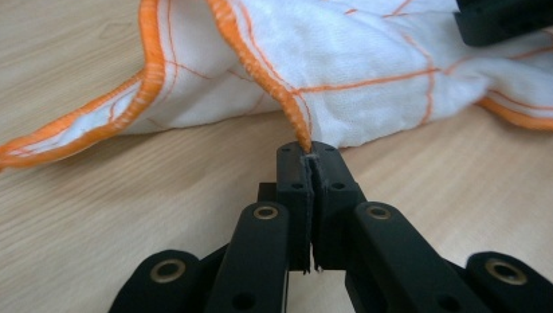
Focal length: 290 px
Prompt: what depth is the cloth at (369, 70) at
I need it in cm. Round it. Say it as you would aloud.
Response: fourteen centimetres

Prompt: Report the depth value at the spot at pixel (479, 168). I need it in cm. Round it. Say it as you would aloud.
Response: fifteen centimetres

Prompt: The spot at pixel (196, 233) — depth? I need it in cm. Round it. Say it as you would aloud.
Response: thirteen centimetres

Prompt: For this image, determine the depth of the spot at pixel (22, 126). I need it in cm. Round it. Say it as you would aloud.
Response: fifteen centimetres

